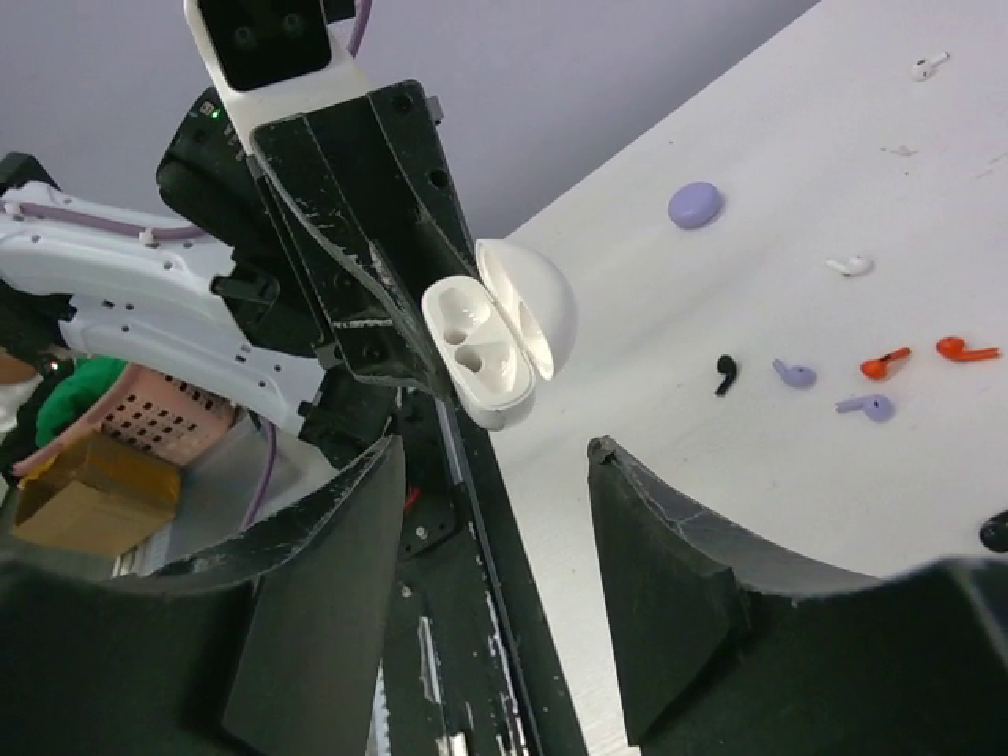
Input: Please work out how wide the lilac disc at [695, 205] is.
A: 4.9 centimetres
B: 3.0 centimetres
Output: A: 4.9 centimetres
Input: what depth is the white earbud at [925, 66] at
A: 79.0 centimetres
B: 53.6 centimetres
Output: B: 53.6 centimetres
